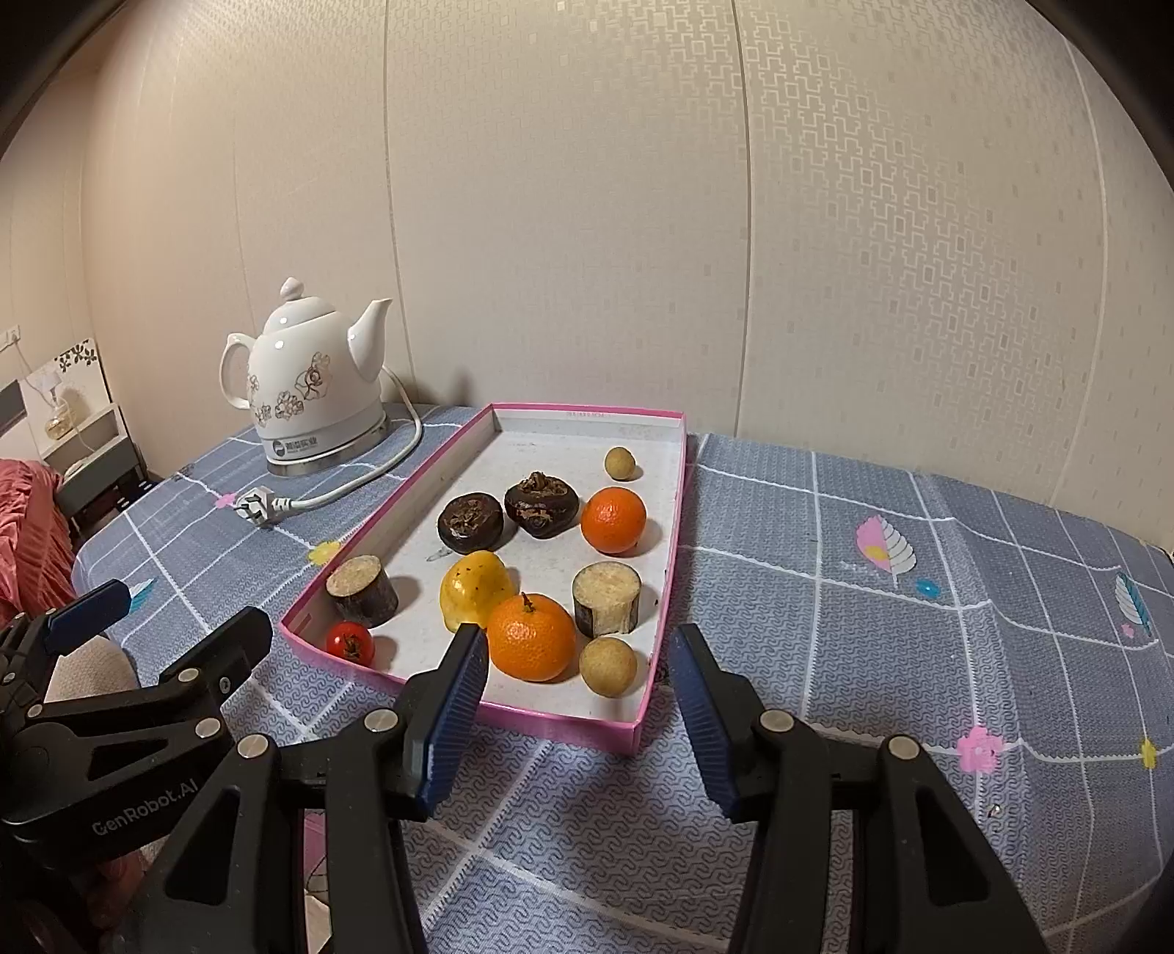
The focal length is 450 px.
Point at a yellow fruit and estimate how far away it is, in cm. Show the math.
Position in the image: (475, 588)
Edges: (444, 623), (501, 561)
Size in pixels = sqrt((501 - 444)^2 + (623 - 561)^2) = 84 px
Real size ≈ 4.5 cm
Distance from the camera = focal length * real size / size in pixels = 450 * 4.5 / 84 = 24.1 cm
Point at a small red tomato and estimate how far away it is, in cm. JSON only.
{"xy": [351, 643], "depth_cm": 19.2}
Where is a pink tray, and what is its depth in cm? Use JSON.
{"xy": [558, 723], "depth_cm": 15.8}
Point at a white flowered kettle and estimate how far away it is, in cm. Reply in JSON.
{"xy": [312, 386], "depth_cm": 36.2}
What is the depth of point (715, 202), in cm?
30.6
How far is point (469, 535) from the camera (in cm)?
27.0
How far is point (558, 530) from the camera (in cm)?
29.3
